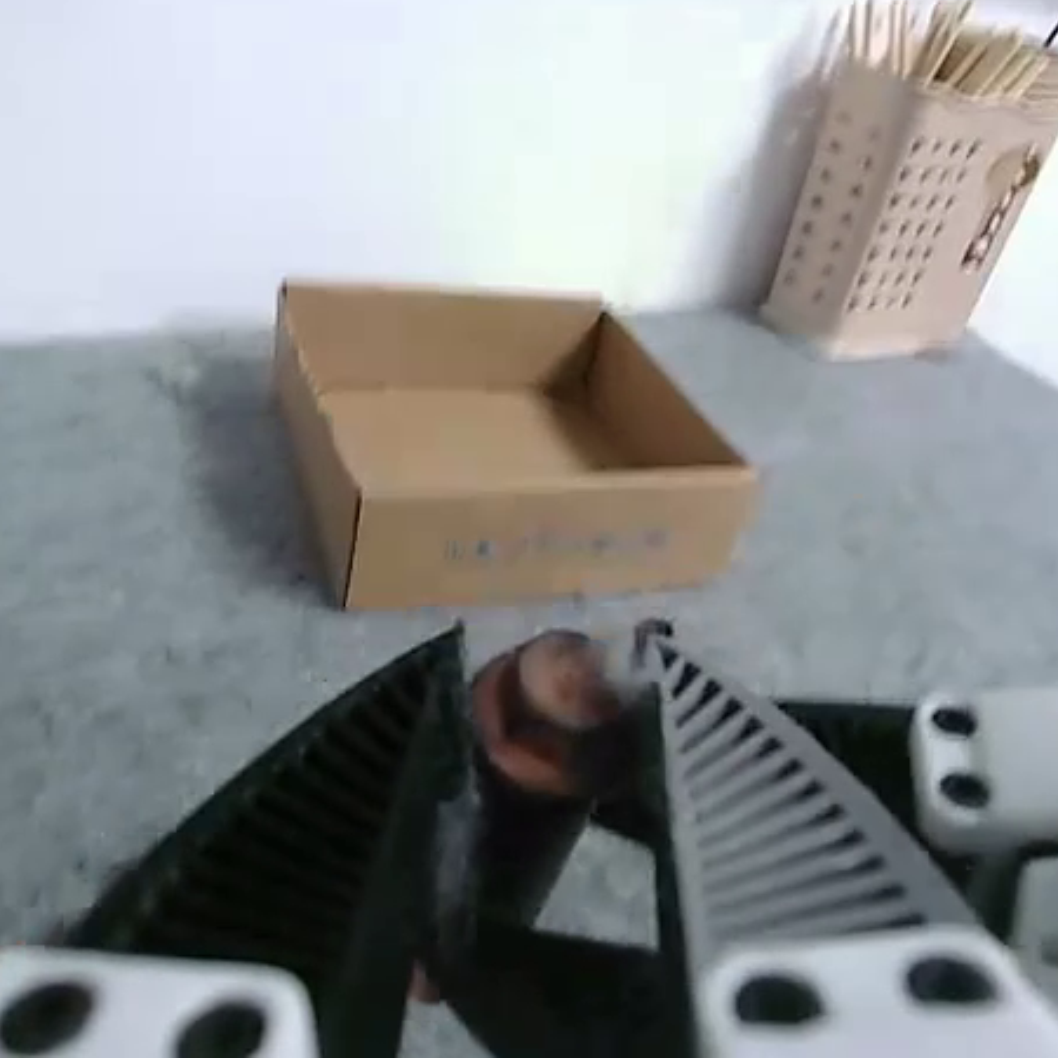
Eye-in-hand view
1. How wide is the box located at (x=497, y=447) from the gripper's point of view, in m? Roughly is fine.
~0.17 metres
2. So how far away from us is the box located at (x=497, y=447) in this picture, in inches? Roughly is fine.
~18 inches
